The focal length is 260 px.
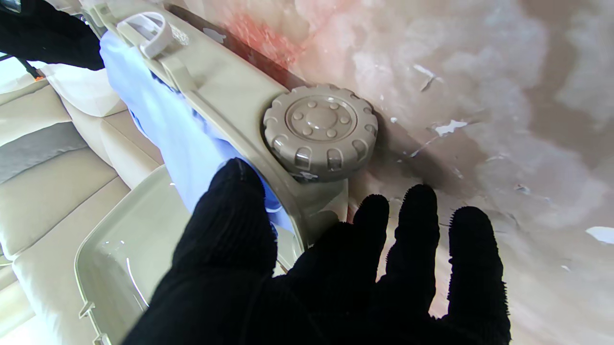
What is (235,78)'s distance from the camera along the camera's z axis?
0.13 m

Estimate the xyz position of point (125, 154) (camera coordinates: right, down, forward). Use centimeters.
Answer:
(-42.5, -5.2, 59.9)

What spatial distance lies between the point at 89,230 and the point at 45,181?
20.0 centimetres

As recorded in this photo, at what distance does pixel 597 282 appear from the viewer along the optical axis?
0.353ft

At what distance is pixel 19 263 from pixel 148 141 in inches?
13.03

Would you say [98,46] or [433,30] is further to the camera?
[98,46]

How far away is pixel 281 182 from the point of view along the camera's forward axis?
103 millimetres

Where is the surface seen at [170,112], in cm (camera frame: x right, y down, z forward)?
(-8.1, -3.7, 15.0)

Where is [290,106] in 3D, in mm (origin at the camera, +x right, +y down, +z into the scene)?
(-9, -31, 115)

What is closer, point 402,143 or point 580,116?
point 580,116

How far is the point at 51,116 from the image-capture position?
70.2 cm

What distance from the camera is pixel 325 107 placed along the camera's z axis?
119 mm

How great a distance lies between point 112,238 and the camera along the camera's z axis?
1.001 feet

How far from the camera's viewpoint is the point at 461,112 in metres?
0.11

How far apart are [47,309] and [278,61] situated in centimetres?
54.2

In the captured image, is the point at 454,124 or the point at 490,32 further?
the point at 454,124

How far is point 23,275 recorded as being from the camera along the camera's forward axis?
1.450 feet

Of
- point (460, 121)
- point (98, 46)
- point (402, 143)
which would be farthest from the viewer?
point (98, 46)

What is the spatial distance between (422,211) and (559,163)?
5.1 centimetres

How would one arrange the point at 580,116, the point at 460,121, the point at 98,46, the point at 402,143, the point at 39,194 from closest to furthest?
the point at 580,116, the point at 460,121, the point at 402,143, the point at 98,46, the point at 39,194

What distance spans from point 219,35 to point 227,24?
0.02 metres

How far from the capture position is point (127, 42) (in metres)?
0.15

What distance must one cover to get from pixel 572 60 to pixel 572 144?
2.9cm
